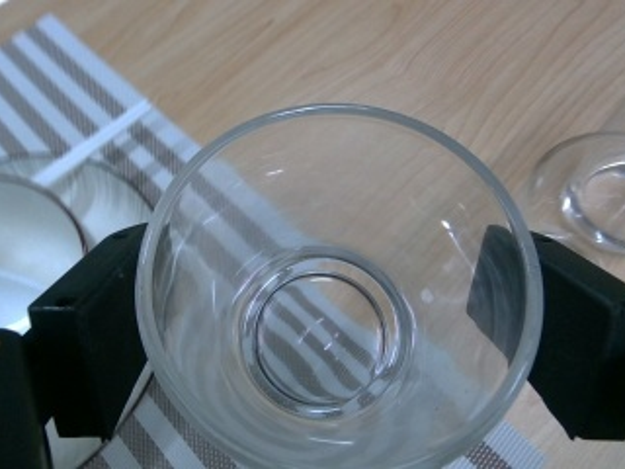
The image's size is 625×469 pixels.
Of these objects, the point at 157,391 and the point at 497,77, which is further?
the point at 497,77

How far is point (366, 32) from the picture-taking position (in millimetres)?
310

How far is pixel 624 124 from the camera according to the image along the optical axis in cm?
26.4

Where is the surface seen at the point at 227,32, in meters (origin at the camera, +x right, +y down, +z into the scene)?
(-0.064, -0.153, 0.316)

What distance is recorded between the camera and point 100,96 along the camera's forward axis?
0.297m

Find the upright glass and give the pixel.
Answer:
[331,196]

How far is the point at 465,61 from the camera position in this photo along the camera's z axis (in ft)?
0.969

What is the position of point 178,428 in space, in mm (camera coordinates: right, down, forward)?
(-67, 97, 207)

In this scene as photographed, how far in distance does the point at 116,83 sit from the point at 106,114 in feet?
0.094

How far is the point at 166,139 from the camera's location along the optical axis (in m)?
0.278

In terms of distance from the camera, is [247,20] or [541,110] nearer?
[541,110]

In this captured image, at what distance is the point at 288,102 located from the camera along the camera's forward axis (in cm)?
28.7

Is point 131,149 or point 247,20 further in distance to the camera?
point 247,20

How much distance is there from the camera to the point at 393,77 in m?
0.292

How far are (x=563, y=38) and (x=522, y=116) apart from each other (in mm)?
76

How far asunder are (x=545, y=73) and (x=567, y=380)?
0.889 ft

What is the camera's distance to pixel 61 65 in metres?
0.311

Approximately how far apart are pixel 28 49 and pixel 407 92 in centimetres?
29.5
